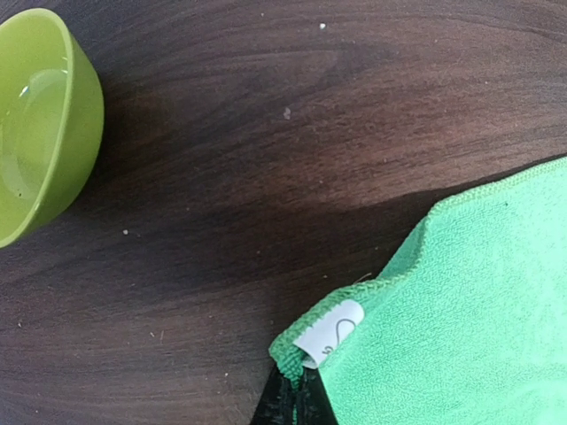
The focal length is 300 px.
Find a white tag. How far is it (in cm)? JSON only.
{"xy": [322, 338], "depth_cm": 8.4}
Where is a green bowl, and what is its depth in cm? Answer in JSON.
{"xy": [51, 108], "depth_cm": 12.5}
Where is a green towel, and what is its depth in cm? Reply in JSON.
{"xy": [457, 343], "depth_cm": 12.5}
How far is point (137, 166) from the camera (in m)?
0.134
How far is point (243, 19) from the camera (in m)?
0.128
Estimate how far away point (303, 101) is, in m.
0.130
